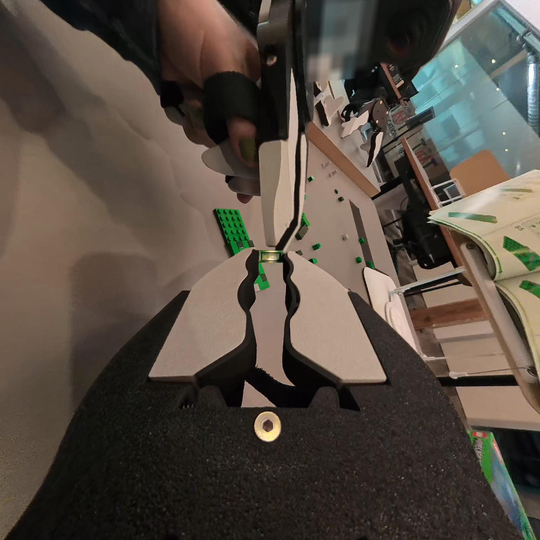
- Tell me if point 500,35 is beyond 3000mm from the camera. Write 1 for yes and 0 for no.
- 1
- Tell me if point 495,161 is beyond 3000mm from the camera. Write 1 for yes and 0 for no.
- 0
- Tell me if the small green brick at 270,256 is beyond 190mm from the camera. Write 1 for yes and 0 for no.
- 0
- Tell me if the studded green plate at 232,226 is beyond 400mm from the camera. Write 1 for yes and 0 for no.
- 0
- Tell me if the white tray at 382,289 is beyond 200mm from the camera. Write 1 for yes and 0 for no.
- 1
